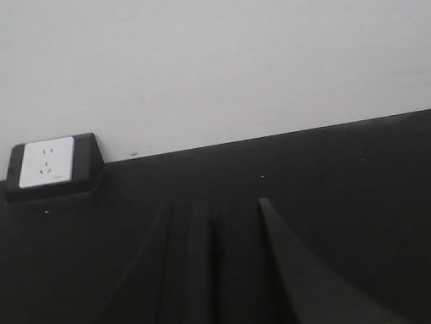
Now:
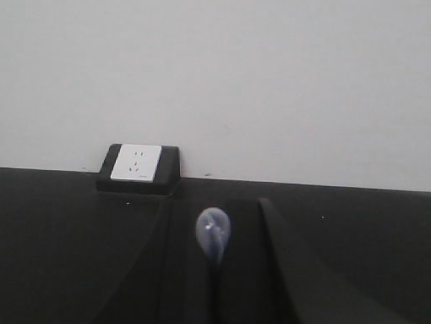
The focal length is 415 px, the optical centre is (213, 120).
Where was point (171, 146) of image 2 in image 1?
[84, 134]
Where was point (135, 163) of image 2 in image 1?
[46, 163]
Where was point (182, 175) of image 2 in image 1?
[105, 161]
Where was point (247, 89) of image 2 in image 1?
[155, 52]
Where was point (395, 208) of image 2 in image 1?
[334, 149]
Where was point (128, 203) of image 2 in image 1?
[47, 212]
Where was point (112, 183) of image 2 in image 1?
[24, 192]
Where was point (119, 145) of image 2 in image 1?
[22, 146]
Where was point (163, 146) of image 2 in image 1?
[75, 136]
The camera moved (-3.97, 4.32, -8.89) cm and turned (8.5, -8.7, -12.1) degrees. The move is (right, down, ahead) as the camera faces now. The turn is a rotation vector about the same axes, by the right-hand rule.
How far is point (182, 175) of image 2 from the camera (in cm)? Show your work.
In image 1: (105, 161)
Lens distortion: small
With the camera's turn undone = (105, 161) rotated by (-8.5, 8.7, 12.1) degrees = (156, 205)
Parallax in y = 205 − 175 = 30 px
Pixels from centre = 205 − 120 = 85 px
Depth = (focal length × move down − pixels from centre × move ahead) / parallax = (415 × 4.32 − 85 × (-8.89)) / 30 = (1792.8 − (-755.65)) / 30 = 2548.45 / 30 = 84.9 cm
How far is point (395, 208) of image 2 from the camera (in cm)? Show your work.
In image 1: (334, 149)
Lens distortion: small
With the camera's turn undone = (334, 149) rotated by (-8.5, 8.7, 12.1) degrees = (394, 249)
Parallax in y = 249 − 208 = 41 px
Pixels from centre = 249 − 120 = 129 px
Depth = (focal length × move down − pixels from centre × move ahead) / parallax = (415 × 4.32 − 129 × (-8.89)) / 41 = (1792.8 − (-1146.81)) / 41 = 2939.61 / 41 = 71.7 cm
